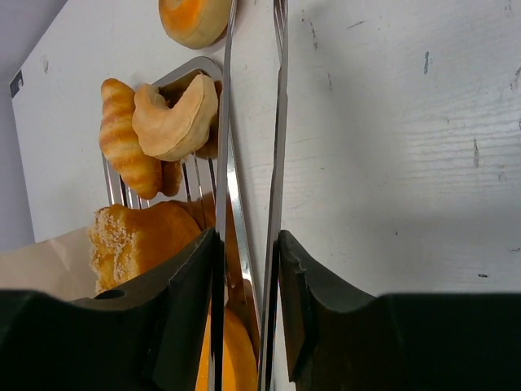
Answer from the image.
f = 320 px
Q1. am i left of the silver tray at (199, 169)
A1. No

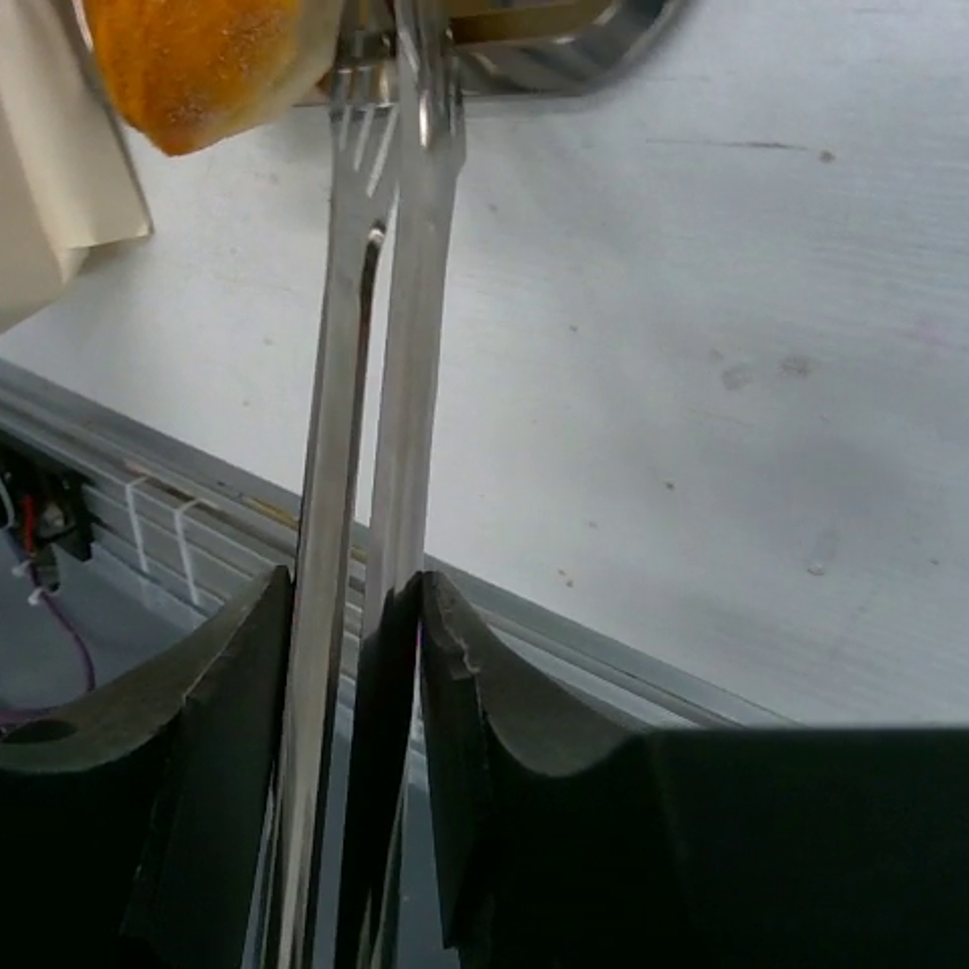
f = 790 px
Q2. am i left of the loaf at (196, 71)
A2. No

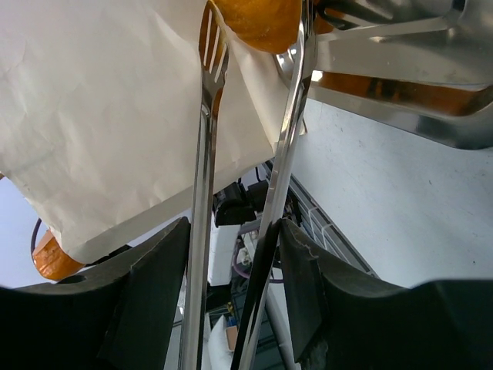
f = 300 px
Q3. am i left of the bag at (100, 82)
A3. No

